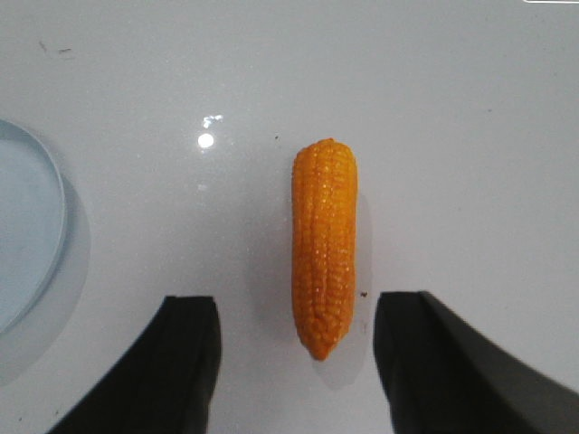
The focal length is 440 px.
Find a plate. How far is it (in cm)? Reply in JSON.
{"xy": [33, 203], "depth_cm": 33.0}
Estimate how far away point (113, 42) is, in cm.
38.1
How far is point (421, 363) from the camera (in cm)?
9.0
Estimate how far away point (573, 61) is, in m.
0.349
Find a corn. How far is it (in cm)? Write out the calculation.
Position in the image: (324, 176)
Opposite edges: (324, 139), (324, 359)
Apparent size = 359 - 139 = 220 px
Real size: about 13.6 cm
Distance = focal length * real size / apparent size = 440 * 13.6 / 220 = 27.2 cm
